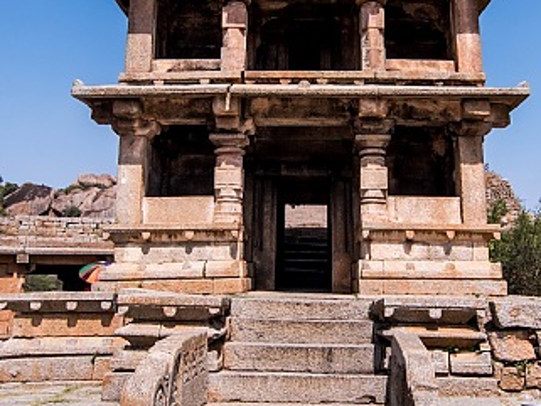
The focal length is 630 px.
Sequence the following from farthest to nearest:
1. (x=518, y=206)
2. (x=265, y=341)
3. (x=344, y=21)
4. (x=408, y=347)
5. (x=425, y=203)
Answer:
(x=518, y=206) > (x=344, y=21) > (x=425, y=203) > (x=265, y=341) > (x=408, y=347)

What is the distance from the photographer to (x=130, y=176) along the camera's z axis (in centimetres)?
984

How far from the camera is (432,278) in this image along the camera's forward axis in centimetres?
890

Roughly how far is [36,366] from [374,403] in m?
4.44

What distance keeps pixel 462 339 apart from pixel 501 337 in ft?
1.52

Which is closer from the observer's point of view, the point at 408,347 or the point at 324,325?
the point at 408,347

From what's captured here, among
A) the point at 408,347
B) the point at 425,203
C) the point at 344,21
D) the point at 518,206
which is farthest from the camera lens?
the point at 518,206

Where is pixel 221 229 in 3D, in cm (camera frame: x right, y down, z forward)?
(-68, 37, 932)

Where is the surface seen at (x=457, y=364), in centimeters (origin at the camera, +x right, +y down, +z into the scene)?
(205, 175, 686)

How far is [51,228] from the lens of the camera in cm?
2584

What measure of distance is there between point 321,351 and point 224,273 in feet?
8.97

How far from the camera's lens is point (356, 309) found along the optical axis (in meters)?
7.60

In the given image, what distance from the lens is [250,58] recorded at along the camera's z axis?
10904 millimetres

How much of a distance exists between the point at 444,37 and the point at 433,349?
676 cm

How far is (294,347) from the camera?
6.91 metres

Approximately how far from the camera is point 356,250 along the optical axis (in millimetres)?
10147

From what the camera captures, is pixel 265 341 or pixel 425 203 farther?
pixel 425 203

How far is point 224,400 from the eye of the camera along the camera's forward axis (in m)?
6.61

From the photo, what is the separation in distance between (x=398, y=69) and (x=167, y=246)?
451cm

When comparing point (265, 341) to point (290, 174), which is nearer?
point (265, 341)

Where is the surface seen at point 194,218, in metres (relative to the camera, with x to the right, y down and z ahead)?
(-1.09, 0.20, 9.55)

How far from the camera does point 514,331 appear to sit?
689cm

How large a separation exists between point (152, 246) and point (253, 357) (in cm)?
316
